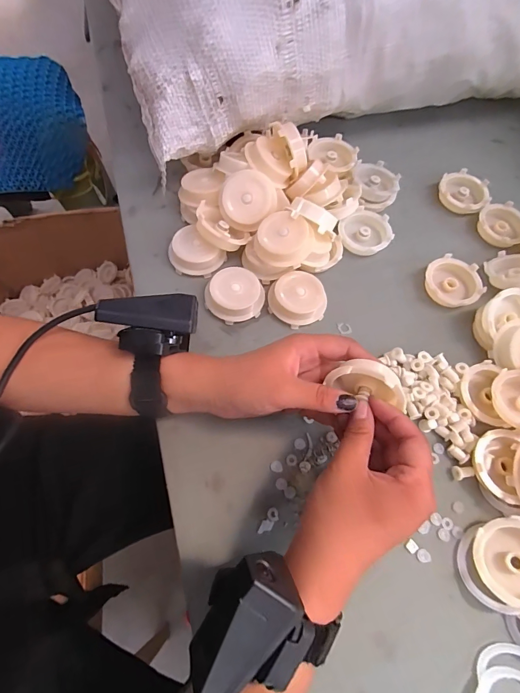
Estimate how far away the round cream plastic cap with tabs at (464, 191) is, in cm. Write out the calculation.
Opposite edges: (437, 192), (489, 192)
Actual size: about 6.4 cm
Size in pixels = 489 - 437 = 52 px
Focal length: about 370 px
Depth = focal length * actual size / size in pixels = 370 * 6.4 / 52 = 45.5 cm
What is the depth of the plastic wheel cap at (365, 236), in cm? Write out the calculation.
Opposite edges: (338, 233), (393, 233)
Actual size: about 6.2 cm
Size in pixels = 393 - 338 = 55 px
Depth = focal length * actual size / size in pixels = 370 * 6.2 / 55 = 41.7 cm
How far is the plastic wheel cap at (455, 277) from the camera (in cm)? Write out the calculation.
Opposite edges: (424, 287), (486, 287)
Actual size: about 6.6 cm
Size in pixels = 486 - 424 = 62 px
Depth = focal length * actual size / size in pixels = 370 * 6.6 / 62 = 39.4 cm
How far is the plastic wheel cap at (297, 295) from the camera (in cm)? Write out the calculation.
Opposite edges: (266, 299), (327, 299)
Actual size: about 6.0 cm
Size in pixels = 327 - 266 = 61 px
Depth = focal length * actual size / size in pixels = 370 * 6.0 / 61 = 36.4 cm
